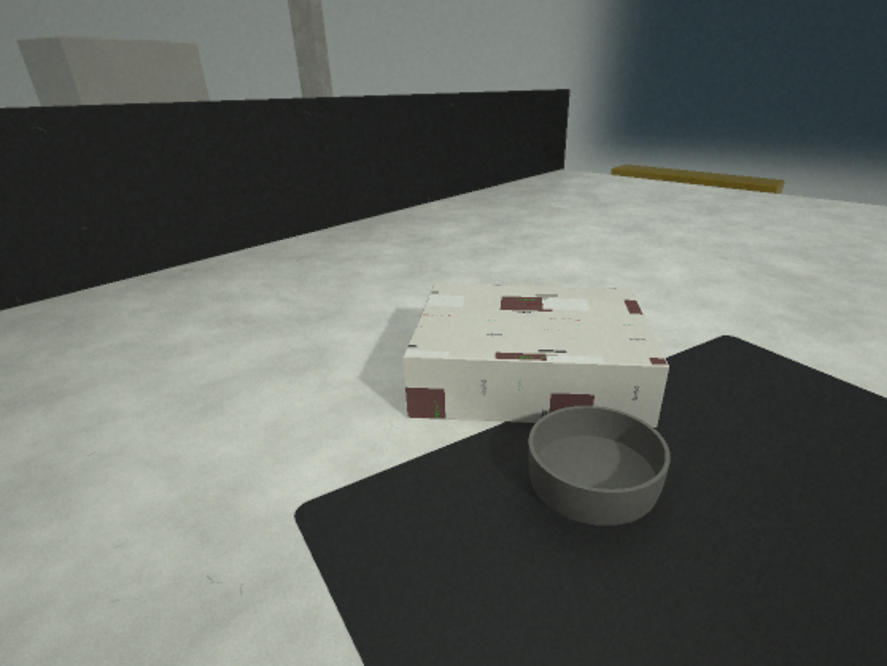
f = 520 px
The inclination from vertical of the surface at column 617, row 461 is 90 degrees.
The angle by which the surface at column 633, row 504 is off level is 86 degrees.
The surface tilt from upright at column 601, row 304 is 90 degrees.
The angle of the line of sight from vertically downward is 64 degrees.
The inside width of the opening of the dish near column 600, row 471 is 0.065 m.
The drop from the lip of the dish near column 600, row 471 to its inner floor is 0.018 m.
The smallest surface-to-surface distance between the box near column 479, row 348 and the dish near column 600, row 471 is 0.012 m.
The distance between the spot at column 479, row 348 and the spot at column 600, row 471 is 0.097 m.
